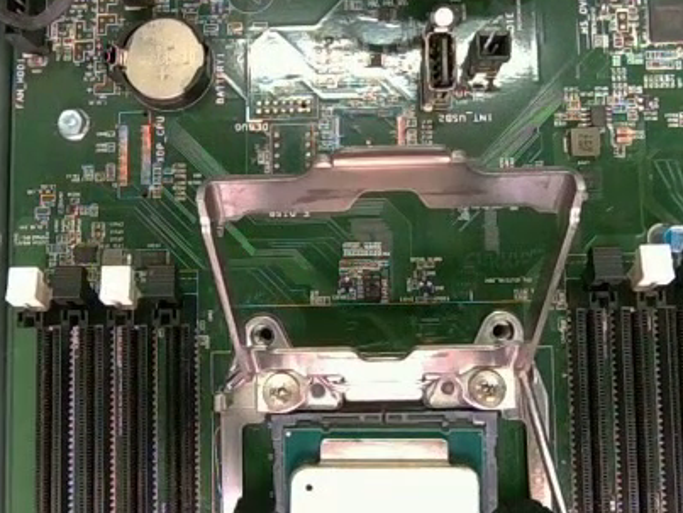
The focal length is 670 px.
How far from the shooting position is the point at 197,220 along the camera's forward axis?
16.3cm

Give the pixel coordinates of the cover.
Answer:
(387, 173)

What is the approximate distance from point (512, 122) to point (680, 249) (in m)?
0.05

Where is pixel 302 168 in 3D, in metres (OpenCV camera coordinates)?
(-0.009, -0.021, 0.163)

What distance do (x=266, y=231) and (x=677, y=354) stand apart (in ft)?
0.32

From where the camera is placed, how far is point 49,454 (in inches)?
6.20

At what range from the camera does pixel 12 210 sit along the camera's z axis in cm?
16.3

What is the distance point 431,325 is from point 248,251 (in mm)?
47

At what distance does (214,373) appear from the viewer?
0.16 meters

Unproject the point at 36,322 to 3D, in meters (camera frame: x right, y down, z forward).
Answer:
(-0.070, 0.015, 0.152)

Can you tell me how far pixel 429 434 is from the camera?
0.15 metres

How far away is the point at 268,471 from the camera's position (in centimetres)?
15.7

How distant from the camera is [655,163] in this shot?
0.16m

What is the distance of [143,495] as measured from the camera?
0.515 ft

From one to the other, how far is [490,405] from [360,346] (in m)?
0.03
